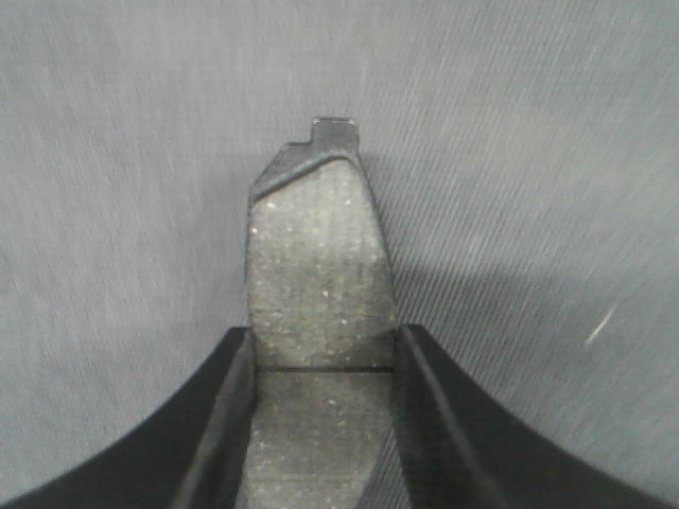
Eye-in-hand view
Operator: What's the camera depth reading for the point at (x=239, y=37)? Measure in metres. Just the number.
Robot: 0.151
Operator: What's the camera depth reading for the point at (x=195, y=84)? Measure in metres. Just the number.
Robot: 0.153
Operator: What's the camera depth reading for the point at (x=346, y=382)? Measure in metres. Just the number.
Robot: 0.118
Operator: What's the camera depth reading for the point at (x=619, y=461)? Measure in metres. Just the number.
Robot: 0.151
